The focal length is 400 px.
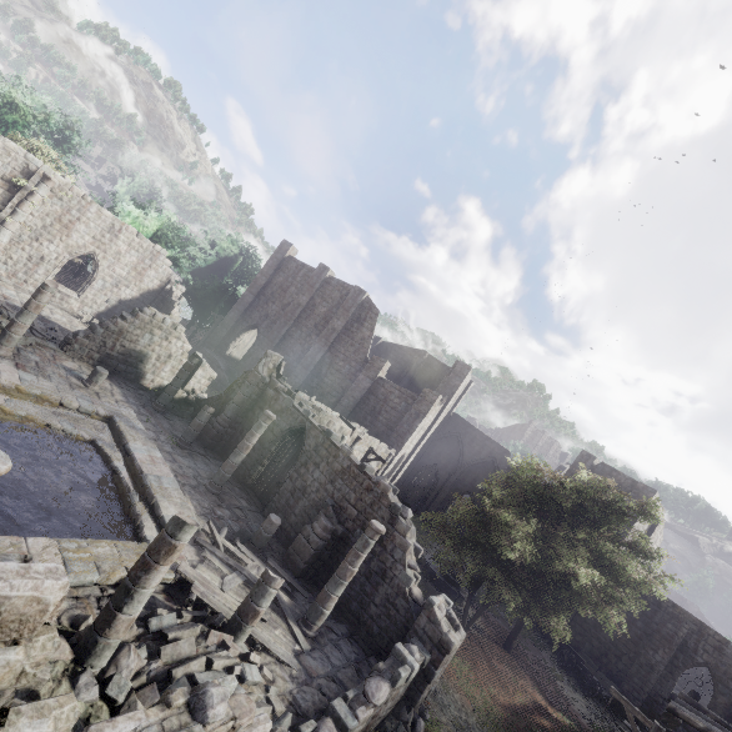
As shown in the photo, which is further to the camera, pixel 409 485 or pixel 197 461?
pixel 409 485

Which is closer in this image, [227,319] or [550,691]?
[550,691]

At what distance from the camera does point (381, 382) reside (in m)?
31.7

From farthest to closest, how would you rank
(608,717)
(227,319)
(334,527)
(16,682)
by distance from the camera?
(227,319)
(608,717)
(334,527)
(16,682)

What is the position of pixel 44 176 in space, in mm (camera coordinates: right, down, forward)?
(-18421, -10834, 23380)

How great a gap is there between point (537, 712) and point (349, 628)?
38.7 feet

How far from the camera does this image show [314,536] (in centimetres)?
1557

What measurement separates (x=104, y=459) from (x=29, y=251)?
18.4 metres

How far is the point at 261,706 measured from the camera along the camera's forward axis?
28.0 ft

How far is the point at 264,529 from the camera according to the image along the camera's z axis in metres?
14.6

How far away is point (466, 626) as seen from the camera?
64.6ft

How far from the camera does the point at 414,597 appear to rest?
45.4 feet

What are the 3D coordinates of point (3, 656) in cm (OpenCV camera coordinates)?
(-235, 189, 266)

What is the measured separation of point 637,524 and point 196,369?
32820 mm

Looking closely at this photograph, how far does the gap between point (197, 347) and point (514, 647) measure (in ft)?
105

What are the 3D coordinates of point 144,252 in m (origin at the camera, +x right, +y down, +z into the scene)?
(-15.82, -8.06, 28.96)

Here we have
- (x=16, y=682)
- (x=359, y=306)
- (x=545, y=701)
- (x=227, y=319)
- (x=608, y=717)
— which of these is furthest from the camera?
(x=227, y=319)

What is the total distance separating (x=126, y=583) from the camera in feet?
23.8

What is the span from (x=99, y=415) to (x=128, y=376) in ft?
21.9

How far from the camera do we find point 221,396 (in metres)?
22.8

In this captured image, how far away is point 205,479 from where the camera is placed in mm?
17461

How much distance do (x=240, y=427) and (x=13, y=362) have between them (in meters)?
9.49

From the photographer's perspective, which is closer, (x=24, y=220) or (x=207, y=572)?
(x=207, y=572)
